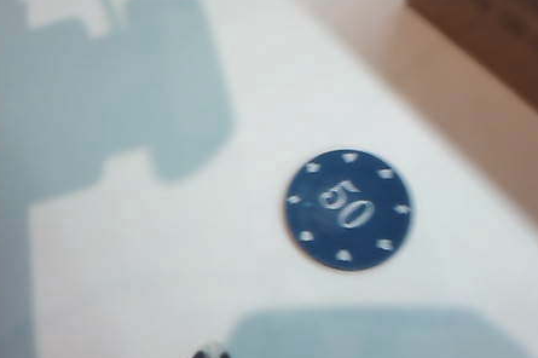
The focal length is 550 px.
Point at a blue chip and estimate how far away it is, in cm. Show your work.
Position in the image: (348, 207)
Opposite edges: (288, 189), (407, 229)
Size in the image = sqrt((407 - 288)**2 + (229 - 189)**2) = 126 px
Real size ~ 3.8 cm
Distance = focal length * real size / size in the image = 550 * 3.8 / 126 = 16.6 cm
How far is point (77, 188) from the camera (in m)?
0.18
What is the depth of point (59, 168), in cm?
19.0
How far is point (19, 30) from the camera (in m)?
0.23
